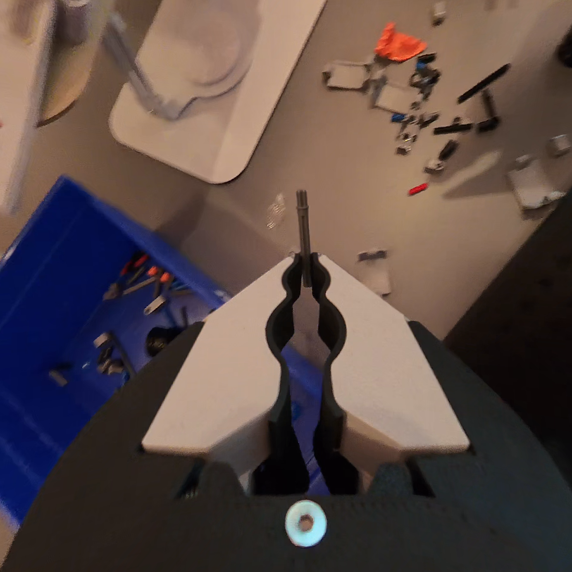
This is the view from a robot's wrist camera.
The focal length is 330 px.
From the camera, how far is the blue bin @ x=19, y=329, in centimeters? The depth is 30.8 cm.
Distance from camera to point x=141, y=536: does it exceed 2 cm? Yes
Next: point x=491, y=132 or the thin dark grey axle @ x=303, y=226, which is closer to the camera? The thin dark grey axle @ x=303, y=226 is closer.
